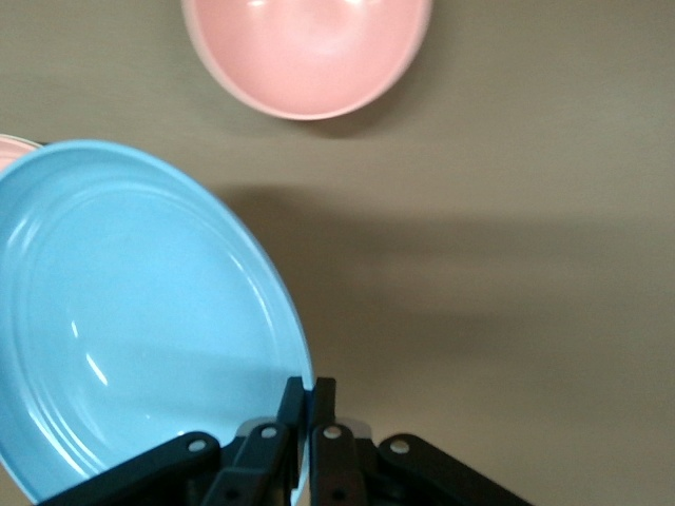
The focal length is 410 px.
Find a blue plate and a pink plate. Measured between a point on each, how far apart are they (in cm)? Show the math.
Blue plate: pixel (151, 329), depth ≈ 16.7 cm
Pink plate: pixel (296, 58), depth ≈ 27.4 cm
Difference across the image ≈ 17.0 cm
Depth difference = 27.4 - 16.7 = 10.7 cm
Distance = √(difference across the image² + depth difference²) = √(17.0² + 10.7²) = 20.1 cm
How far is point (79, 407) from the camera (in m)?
0.178
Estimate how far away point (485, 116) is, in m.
0.285
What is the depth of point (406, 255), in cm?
30.9
